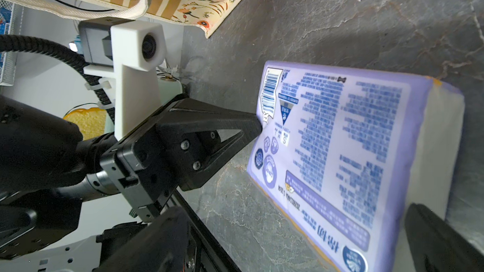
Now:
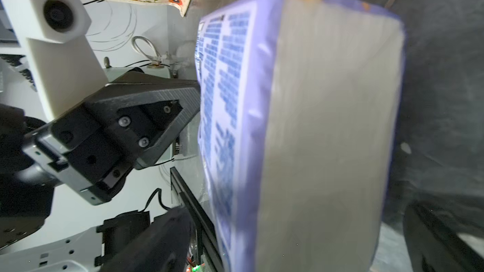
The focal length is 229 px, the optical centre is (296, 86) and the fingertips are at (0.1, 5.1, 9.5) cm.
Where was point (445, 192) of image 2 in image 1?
[472, 226]
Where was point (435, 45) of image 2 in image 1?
[469, 120]
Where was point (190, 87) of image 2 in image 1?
[250, 119]
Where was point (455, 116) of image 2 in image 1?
[483, 172]
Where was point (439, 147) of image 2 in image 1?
[469, 193]
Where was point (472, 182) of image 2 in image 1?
out of view
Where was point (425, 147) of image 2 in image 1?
[458, 191]
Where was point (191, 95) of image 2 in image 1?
[251, 127]
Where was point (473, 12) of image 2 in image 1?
out of view
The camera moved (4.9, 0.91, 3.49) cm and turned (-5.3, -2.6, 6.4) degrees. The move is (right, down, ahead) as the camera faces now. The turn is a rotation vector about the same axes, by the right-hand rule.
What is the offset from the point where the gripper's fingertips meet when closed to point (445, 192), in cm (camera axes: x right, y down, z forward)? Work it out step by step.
Same point in image 1: (472, 226)
Lens distortion: small
Corrected for the turn = (472, 226) rotated by (5.3, 2.6, -6.4) degrees = (494, 183)
Shift in x = 494 - 445 = 49 px
Pixels from centre = 494 - 296 = 198 px
Depth = (focal length · move right - pixels from centre · move ahead) / shift = (229 · 4.9 - 198 · 3.49) / 49 = (1122.1 - 691.02) / 49 = 431.08 / 49 = 8.8 cm
Right of the camera ≈ 5.7 cm
Down from the camera ≈ 3.8 cm
From the fingertips = (right, down, depth) - fingertips = (5.7, 3.8, 8.8) - (0.1, 5.1, 9.5) = (5.6, -1.3, -0.7) cm
If I closed now, would that point be between the fingertips? no
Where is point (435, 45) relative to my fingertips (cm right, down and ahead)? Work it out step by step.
Same point in image 1: (469, 120)
Lens distortion: small
Corrected for the turn = (469, 120) rotated by (5.3, 2.6, -6.4) degrees = (486, 79)
Shift in x = 486 - 435 = 51 px
Pixels from centre = 486 - 296 = 190 px
Depth = (focal length · move right - pixels from centre · move ahead) / shift = (229 · 4.9 - 190 · 3.49) / 51 = (1122.1 - 663.1) / 51 = 459 / 51 = 9.0 cm
Right of the camera = (x - centre x) · depth / focal length = (435 - 296) · 9.0 / 229 = 5.5 cm
Down from the camera = (y - centre y) · depth / focal length = (45 - 86) · 9.0 / 229 = -1.6 cm
From the fingertips = (right, down, depth) - fingertips = (5.5, -1.6, 9.0) - (0.1, 5.1, 9.5) = (5.4, -6.7, -0.5) cm
If I closed now, would that point be between the fingertips? no
